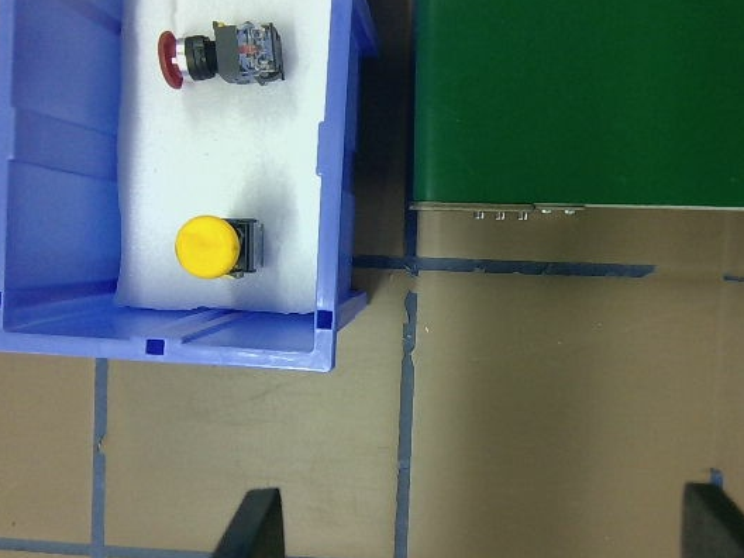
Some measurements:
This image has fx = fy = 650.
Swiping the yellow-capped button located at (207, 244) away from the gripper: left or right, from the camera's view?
left
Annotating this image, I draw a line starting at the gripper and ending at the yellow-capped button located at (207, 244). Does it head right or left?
left
